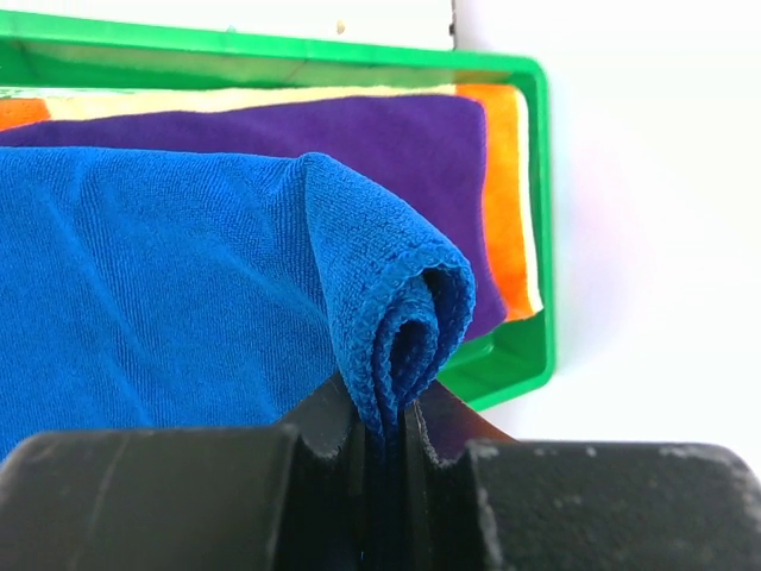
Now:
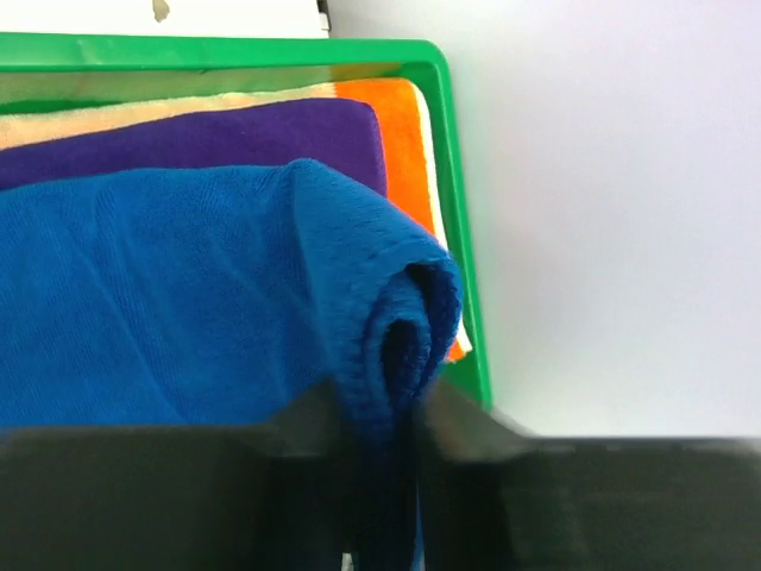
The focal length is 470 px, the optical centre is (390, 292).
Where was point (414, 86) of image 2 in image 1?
[518, 92]
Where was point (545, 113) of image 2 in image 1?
[622, 117]
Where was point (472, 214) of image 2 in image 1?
[555, 200]
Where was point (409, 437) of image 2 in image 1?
on the gripper
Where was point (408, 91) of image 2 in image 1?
[512, 95]
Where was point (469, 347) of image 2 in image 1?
[539, 307]
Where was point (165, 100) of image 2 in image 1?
[340, 86]
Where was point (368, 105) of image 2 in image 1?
[479, 103]
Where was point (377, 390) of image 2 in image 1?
moved
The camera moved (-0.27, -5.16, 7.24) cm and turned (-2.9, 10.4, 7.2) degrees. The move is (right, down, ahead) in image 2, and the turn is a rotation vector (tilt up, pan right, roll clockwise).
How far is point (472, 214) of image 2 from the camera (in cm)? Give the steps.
Same point in image 1: (555, 200)
Lens distortion: small
With the camera's turn undone = (555, 200) rotated by (2.9, -10.4, -7.2) degrees = (452, 165)
Disparity in y = 165 - 214 = -49 px
Pixels from centre = 165 - 292 = -127 px
Depth = (focal length * move down - pixels from centre * move ahead) / disparity = (470 * (-5.16) - (-127) * 7.24) / (-49) = (-2425.2 - (-919.48)) / (-49) = -1505.72 / (-49) = 30.7 cm
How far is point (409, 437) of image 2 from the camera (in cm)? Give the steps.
Same point in image 1: it moves with the camera, so can't triangulate
Depth ~ 9.4 cm
